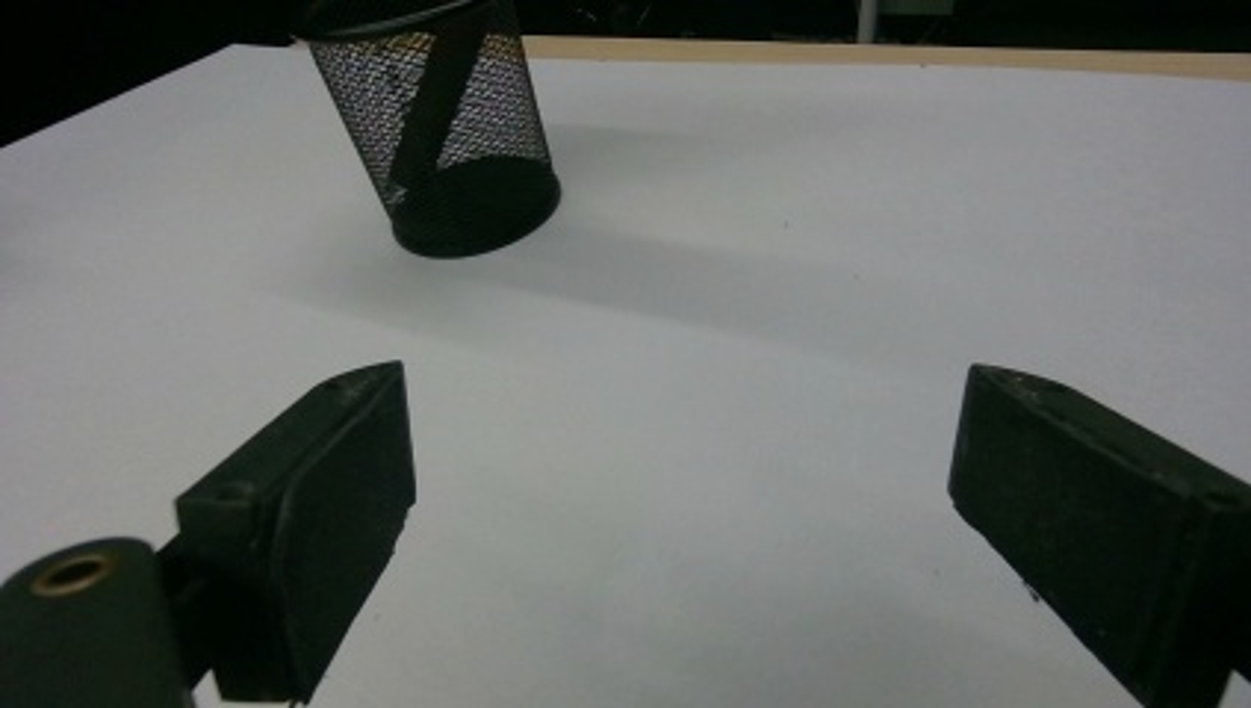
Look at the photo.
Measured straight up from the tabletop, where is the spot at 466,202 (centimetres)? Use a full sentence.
Relative to the tabletop, the height of the spot at 466,202 is 2.4cm.
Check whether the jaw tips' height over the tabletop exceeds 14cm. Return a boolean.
false
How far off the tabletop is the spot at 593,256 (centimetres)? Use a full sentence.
The spot at 593,256 is 0.0cm above the tabletop.
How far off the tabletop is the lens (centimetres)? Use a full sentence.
The camera is 15.6cm above the tabletop.
